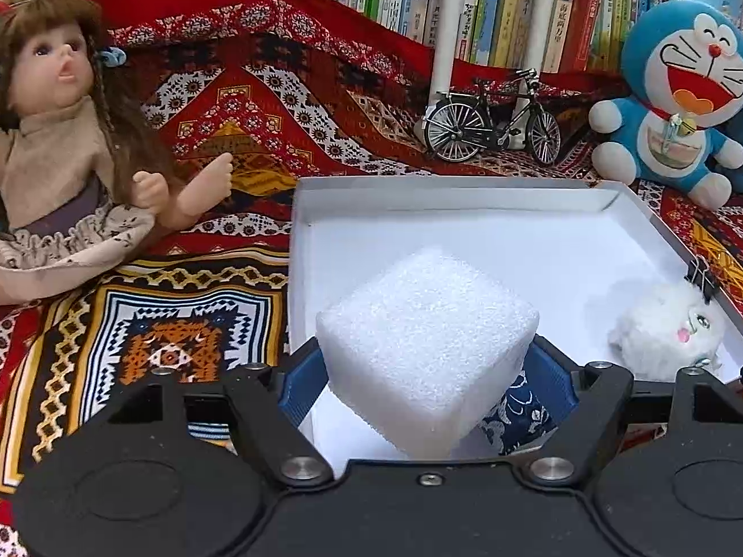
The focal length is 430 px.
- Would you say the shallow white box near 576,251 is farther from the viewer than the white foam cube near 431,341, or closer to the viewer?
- farther
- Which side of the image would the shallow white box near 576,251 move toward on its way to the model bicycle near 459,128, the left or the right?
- left
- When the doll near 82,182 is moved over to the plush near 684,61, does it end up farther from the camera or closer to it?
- farther
